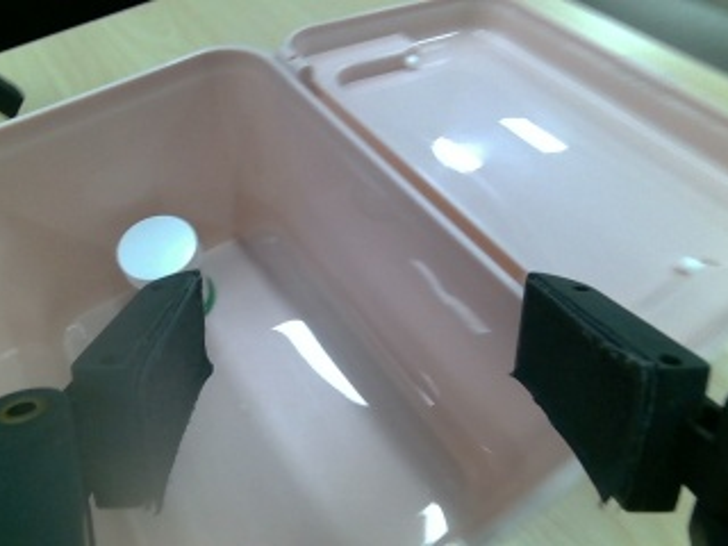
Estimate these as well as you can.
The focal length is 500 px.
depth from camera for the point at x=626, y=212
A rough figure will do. 14 inches
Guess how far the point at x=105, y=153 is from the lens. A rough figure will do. 9 inches
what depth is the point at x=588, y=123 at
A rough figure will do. 16 inches
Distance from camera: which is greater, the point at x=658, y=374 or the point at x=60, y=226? The point at x=60, y=226
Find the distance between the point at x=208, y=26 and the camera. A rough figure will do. 18 inches
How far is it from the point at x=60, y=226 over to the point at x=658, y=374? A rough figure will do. 10 inches
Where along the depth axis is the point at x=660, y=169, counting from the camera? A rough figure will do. 15 inches
